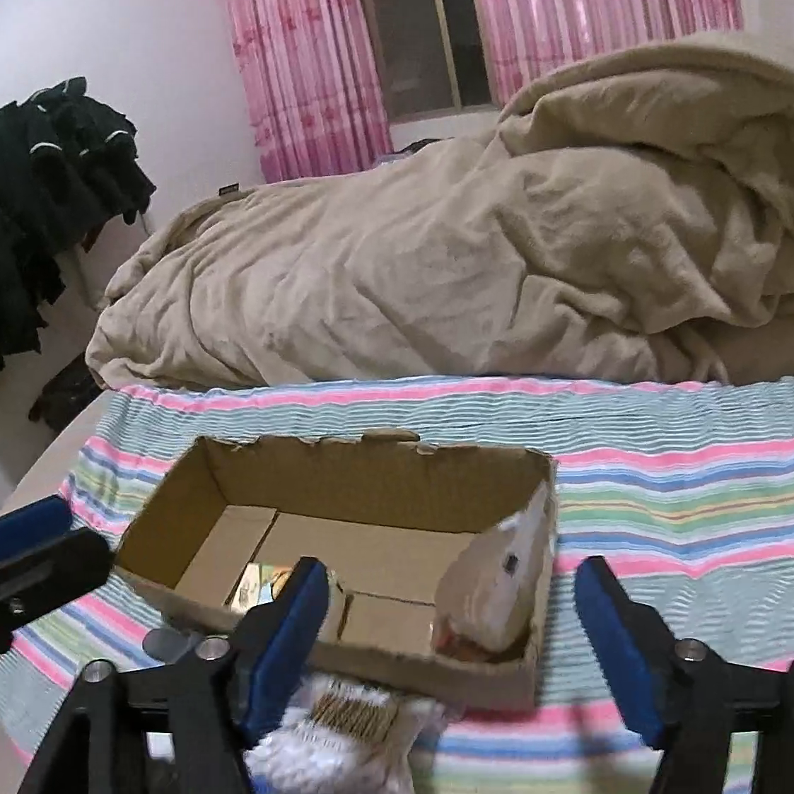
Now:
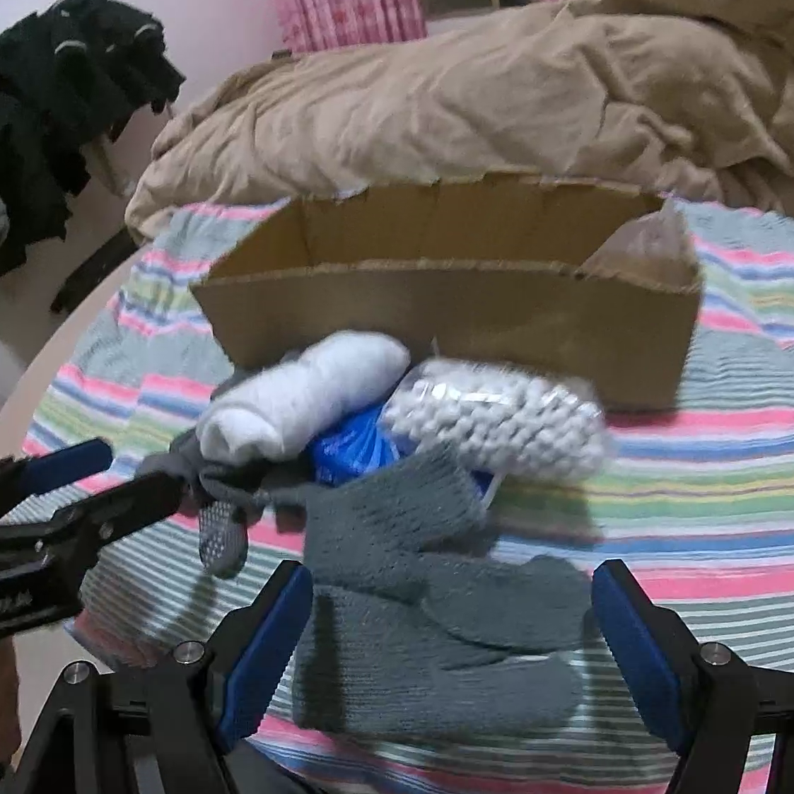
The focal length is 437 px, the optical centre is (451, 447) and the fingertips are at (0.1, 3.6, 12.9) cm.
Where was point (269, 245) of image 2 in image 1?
[176, 496]
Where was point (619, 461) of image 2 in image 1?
[469, 762]
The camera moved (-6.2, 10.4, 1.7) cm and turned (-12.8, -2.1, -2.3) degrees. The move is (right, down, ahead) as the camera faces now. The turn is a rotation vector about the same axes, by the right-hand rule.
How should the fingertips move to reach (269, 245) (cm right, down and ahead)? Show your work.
Match in image 1: (176, 496)
Lens distortion: too large to triangulate
Depth ~ 25.6 cm
Right of the camera ~ -12.4 cm
Down from the camera ~ -13.8 cm
From the fingertips = (right, down, depth) - fingertips = (-12.4, -13.8, 25.6) - (0.1, 3.6, 12.9) = (-12.5, -17.4, 12.7) cm
Between the fingers? no
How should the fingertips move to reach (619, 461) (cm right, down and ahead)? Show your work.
Match in image 1: (469, 762)
Lens distortion: too large to triangulate
Depth ~ 18.0 cm
Right of the camera ~ 7.3 cm
Down from the camera ~ 0.6 cm
From the fingertips = (right, down, depth) - fingertips = (7.3, 0.6, 18.0) - (0.1, 3.6, 12.9) = (7.2, -3.0, 5.1) cm
Between the fingers? no
